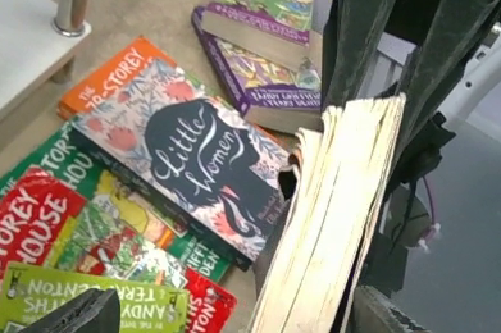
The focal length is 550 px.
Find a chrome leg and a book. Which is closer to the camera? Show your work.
Chrome leg: at (67, 23), depth ≈ 51.0 cm
Book: at (259, 9), depth ≈ 69.6 cm
Comparison: 51.0 < 69.6
Closer to the camera: chrome leg
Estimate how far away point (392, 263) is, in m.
0.60
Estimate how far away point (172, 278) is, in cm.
43.8
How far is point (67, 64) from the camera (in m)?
0.55
